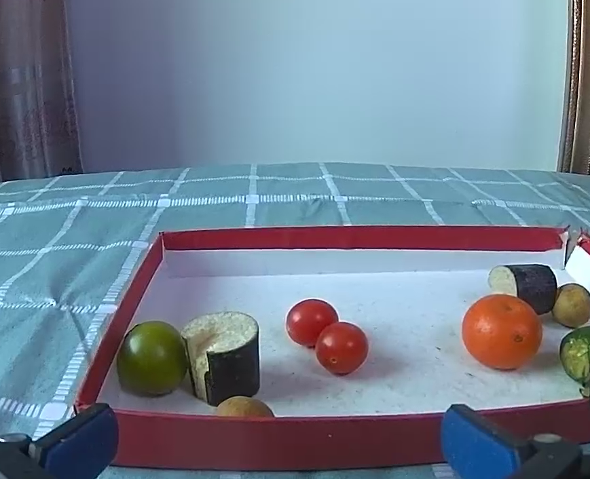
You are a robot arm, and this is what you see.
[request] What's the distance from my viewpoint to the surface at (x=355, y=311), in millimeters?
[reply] About 313 millimeters.
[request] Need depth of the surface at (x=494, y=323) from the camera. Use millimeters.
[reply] About 252 millimeters.
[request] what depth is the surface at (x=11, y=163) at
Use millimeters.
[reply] About 1136 millimeters.
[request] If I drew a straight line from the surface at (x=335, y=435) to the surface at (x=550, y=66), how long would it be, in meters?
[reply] About 1.108 meters.
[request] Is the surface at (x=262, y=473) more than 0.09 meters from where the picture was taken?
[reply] Yes.
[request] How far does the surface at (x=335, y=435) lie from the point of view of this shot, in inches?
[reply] About 7.1 inches.
